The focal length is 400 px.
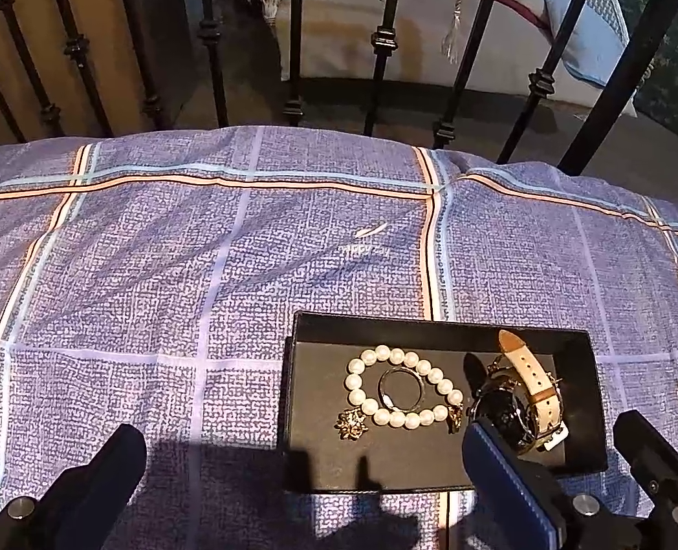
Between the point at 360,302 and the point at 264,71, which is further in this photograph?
the point at 264,71

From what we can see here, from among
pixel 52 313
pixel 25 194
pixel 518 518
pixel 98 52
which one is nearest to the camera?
pixel 518 518

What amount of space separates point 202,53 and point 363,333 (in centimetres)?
136.8

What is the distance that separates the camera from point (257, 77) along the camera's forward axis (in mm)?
1223

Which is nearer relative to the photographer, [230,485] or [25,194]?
[230,485]

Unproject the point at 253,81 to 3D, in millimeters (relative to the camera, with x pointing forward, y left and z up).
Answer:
(1208, 274, 660)

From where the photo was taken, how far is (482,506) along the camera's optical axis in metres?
0.20

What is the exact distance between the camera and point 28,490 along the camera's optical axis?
16.2 cm

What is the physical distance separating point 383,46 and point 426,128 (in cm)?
78.7

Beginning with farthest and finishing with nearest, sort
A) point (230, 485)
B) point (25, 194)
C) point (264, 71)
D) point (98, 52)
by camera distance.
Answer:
point (264, 71), point (98, 52), point (25, 194), point (230, 485)

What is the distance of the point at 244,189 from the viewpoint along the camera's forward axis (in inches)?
11.87

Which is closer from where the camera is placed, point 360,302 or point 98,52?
point 360,302

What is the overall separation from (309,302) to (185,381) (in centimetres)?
9.4

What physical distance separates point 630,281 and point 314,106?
105.6 cm

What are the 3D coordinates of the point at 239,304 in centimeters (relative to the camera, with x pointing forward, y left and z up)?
(24.5, 6.3, -1.8)

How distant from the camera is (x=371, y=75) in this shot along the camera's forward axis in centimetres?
90.9

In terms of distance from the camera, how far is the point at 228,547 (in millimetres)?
172

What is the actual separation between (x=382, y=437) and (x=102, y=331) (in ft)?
0.63

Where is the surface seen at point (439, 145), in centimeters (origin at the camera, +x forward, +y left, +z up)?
(58.0, -15.7, 20.1)

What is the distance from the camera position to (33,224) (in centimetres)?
25.9

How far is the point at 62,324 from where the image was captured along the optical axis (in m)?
0.22

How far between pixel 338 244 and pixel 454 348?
0.347 feet

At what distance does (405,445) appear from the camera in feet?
0.72
